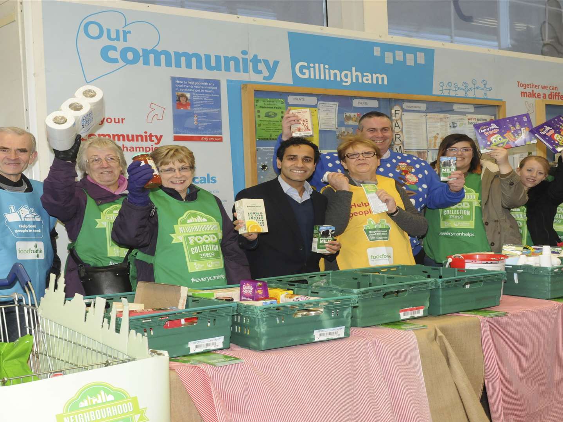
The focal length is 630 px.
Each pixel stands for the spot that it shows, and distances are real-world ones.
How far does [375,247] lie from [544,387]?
107cm

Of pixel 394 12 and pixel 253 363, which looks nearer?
pixel 253 363

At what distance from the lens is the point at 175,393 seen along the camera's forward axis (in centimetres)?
189

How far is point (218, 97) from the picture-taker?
4309 mm

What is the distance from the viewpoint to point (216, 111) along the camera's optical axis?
14.1 feet

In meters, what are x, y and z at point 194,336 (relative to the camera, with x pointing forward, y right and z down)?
(2.05, -0.29, 0.41)

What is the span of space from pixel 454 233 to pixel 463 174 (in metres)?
0.42

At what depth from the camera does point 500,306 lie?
9.23 feet

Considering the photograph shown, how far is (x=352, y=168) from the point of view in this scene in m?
3.51

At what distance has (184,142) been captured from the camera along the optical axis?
417 cm

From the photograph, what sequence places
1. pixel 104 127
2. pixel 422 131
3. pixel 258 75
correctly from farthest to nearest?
1. pixel 422 131
2. pixel 258 75
3. pixel 104 127

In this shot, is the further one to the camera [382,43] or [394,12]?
[394,12]

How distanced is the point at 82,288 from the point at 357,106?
275 cm

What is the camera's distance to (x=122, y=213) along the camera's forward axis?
2809mm

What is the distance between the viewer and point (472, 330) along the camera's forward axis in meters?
2.51

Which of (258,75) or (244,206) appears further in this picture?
(258,75)

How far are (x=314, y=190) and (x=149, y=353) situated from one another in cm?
223

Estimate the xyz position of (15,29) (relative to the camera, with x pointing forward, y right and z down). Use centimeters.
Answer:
(366, -156, -107)

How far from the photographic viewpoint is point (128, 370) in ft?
4.55

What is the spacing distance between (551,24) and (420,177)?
4.57 metres

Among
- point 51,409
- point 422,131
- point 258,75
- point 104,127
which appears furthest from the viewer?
point 422,131

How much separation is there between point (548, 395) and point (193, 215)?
5.87 ft

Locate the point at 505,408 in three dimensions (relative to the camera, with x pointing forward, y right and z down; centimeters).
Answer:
(252, 90, 79)
